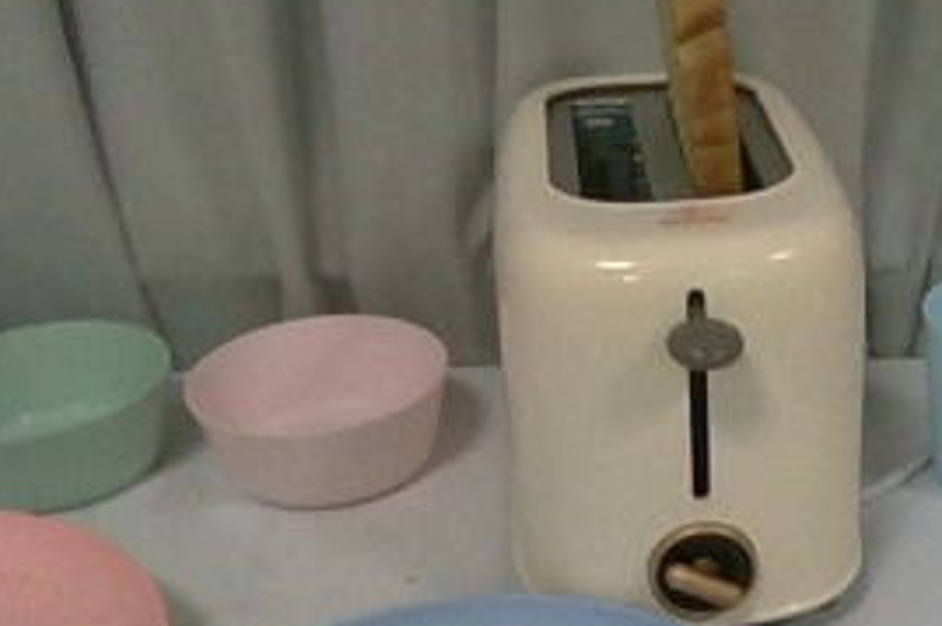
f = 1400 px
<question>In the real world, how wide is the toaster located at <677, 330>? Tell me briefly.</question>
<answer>The breadth of the toaster located at <677, 330> is about 13 cm.</answer>
